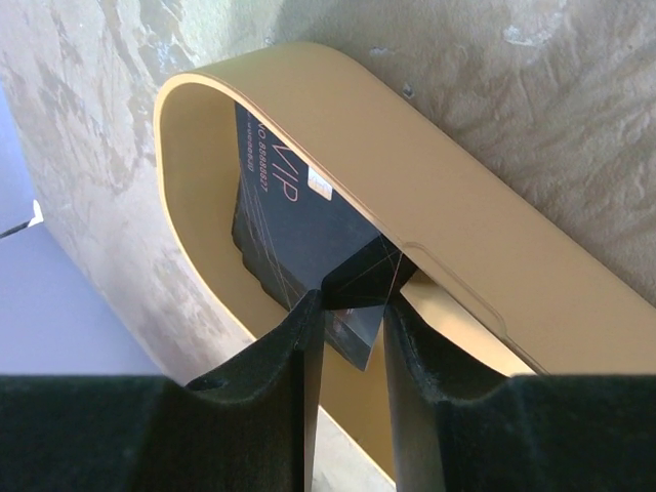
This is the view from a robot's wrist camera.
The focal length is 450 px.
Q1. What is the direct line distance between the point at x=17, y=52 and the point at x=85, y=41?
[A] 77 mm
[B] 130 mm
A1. [B]

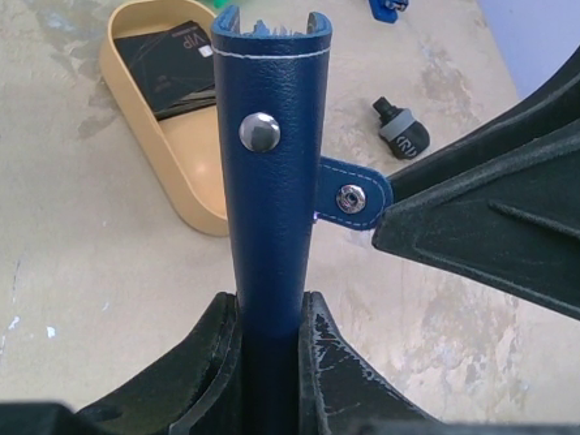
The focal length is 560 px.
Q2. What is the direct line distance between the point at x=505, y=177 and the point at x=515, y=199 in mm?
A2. 7 mm

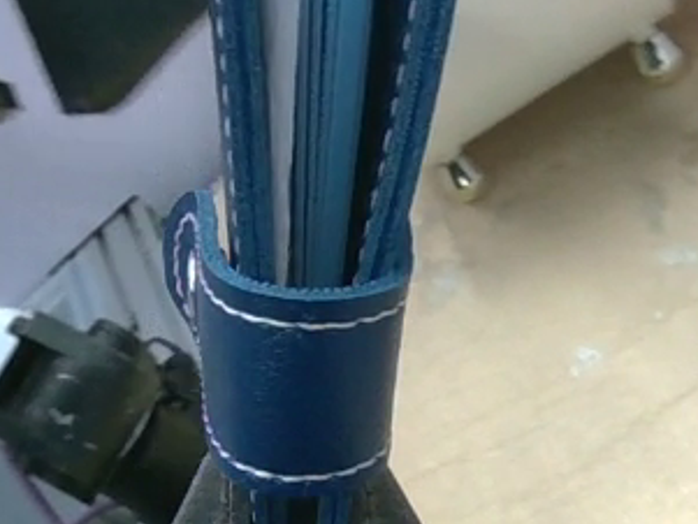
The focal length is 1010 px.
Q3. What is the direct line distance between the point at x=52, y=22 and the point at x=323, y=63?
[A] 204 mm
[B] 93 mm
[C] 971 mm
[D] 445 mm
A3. [A]

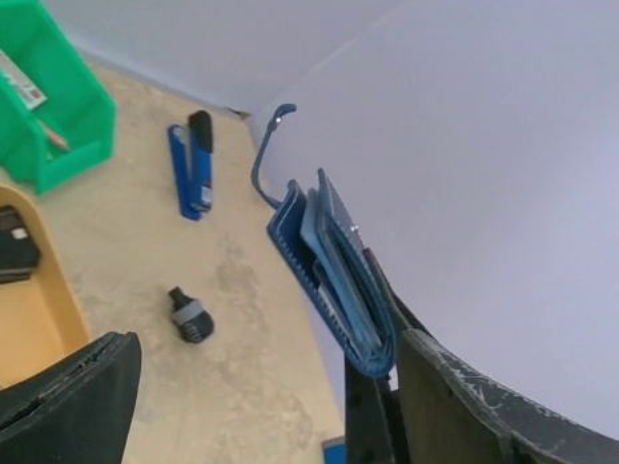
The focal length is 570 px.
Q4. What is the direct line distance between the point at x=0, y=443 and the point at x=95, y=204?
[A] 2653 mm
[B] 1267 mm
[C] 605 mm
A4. [C]

